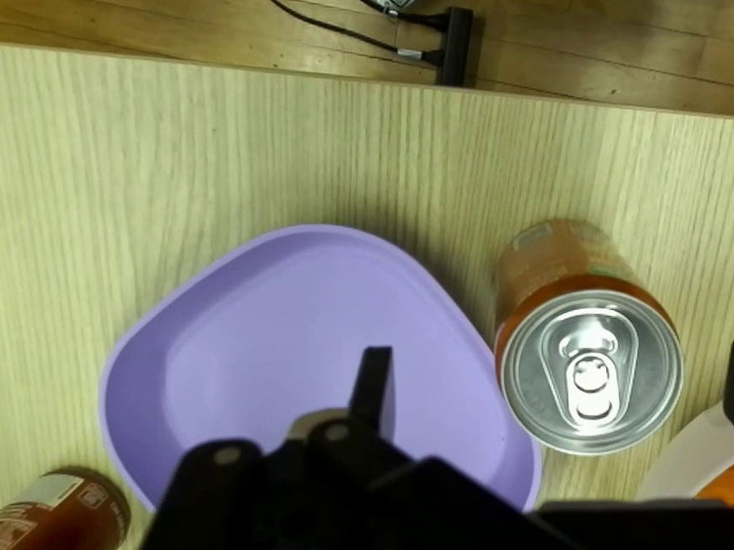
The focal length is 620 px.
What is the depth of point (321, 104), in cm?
26.9
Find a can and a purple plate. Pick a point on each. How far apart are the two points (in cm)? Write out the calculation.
Can: at (587, 344), depth ≈ 18.3 cm
Purple plate: at (237, 358), depth ≈ 30.7 cm
Gap across the image ≈ 14.6 cm
Depth gap = 30.7 - 18.3 = 12.4 cm
Straight-line distance = √(gap across the image² + depth gap²) = √(14.6² + 12.4²) = 19.2 cm
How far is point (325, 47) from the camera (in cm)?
97.3
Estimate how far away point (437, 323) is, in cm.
29.2
